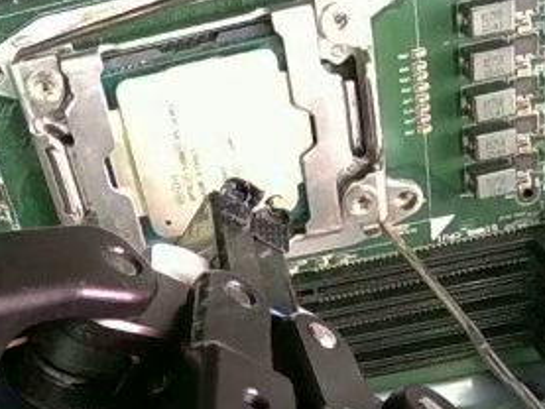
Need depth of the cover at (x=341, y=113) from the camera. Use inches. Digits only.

7.5

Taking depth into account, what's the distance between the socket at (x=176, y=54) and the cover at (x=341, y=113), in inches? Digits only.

1.6

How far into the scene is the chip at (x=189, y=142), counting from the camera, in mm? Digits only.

188

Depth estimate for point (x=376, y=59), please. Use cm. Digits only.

19.4

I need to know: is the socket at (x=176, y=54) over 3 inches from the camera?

yep

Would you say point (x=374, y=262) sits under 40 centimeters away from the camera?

yep

